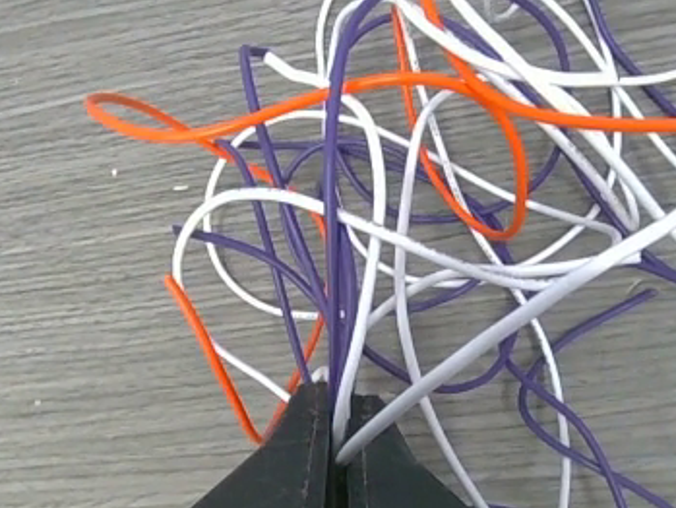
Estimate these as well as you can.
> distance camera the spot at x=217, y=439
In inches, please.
8.0 in
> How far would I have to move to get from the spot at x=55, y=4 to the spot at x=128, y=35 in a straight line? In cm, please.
2.8 cm
